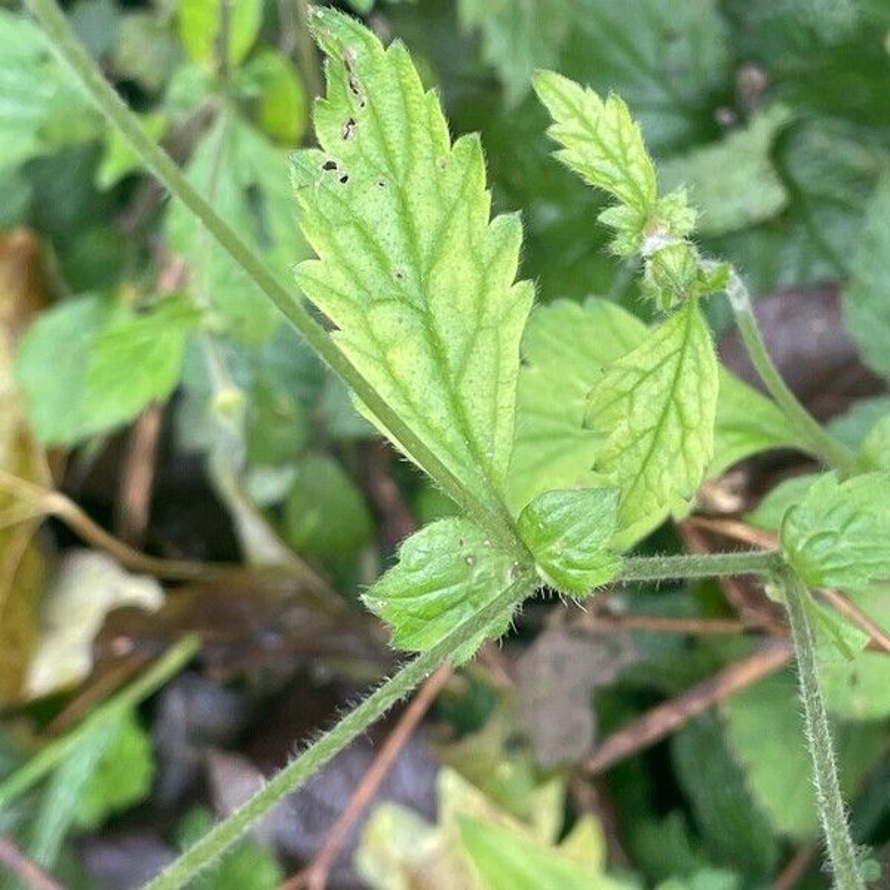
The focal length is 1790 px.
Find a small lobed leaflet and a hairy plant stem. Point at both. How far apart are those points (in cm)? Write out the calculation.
Small lobed leaflet: at (413, 254), depth ≈ 15.5 cm
Hairy plant stem: at (779, 386), depth ≈ 17.5 cm
Offset in the image plane ≈ 3.7 cm
Depth offset = 17.5 - 15.5 = 2.0 cm
Total distance = √(offset in the image plane² + depth offset²) = √(3.7² + 2.0²) = 4.2 cm
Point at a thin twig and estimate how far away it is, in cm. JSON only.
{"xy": [368, 785], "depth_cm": 24.3}
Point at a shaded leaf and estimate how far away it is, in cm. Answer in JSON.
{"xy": [659, 420], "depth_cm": 15.7}
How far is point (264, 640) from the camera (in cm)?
25.6
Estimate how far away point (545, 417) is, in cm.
18.4
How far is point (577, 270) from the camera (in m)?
0.23
